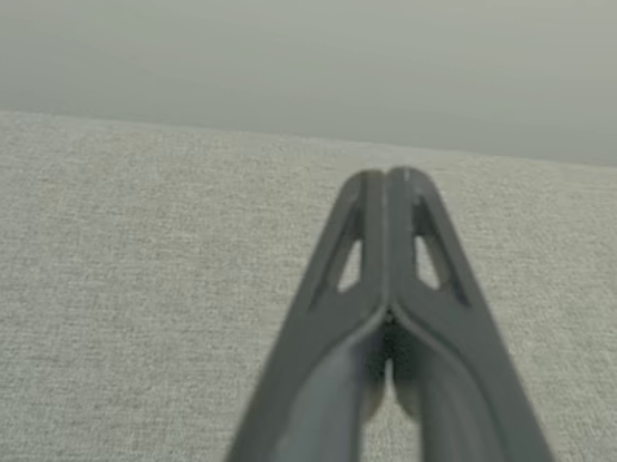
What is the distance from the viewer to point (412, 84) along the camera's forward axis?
0.683 meters

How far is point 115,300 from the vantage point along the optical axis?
316 millimetres

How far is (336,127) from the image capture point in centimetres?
71.3

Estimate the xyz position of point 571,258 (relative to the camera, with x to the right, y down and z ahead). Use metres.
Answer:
(0.135, 0.014, 0.382)

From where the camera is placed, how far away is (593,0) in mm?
630

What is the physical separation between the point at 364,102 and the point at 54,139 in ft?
1.116

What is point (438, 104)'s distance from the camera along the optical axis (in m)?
0.695

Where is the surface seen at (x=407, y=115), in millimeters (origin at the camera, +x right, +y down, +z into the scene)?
(94, -111, 702)

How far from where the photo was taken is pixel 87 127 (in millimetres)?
447

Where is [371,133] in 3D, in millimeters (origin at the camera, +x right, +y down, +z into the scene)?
(61, -95, 712)

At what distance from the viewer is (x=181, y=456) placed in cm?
26.0

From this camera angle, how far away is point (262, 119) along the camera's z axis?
0.713 meters

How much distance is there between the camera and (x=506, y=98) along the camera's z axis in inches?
27.12
